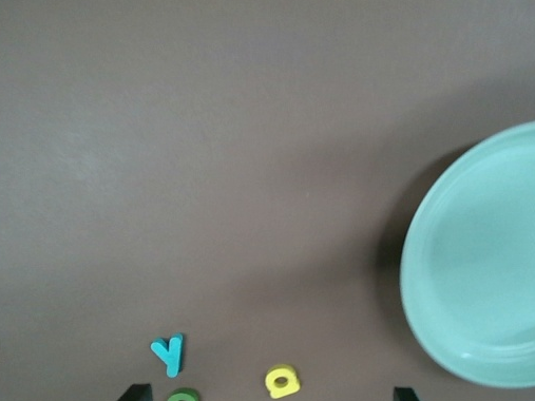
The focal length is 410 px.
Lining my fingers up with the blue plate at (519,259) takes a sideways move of 0.18 meters to the right.
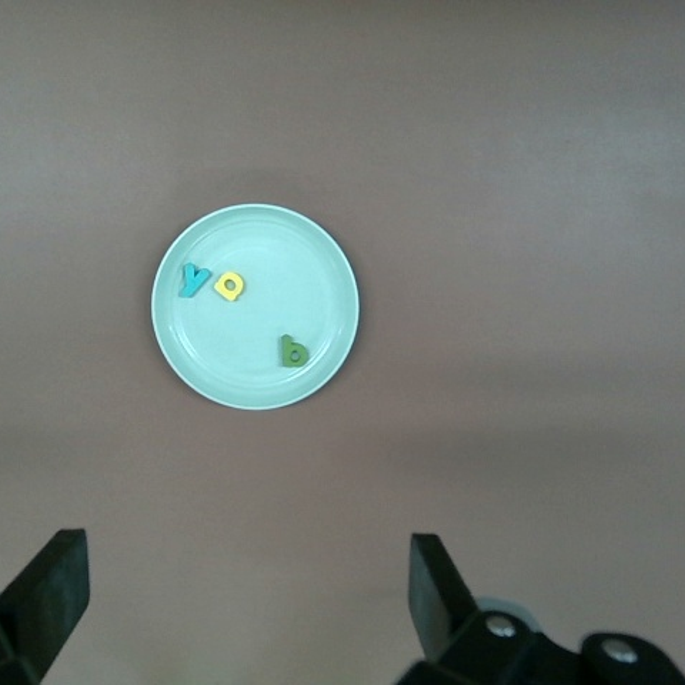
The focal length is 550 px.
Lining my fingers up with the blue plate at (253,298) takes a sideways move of 0.02 meters to the left.
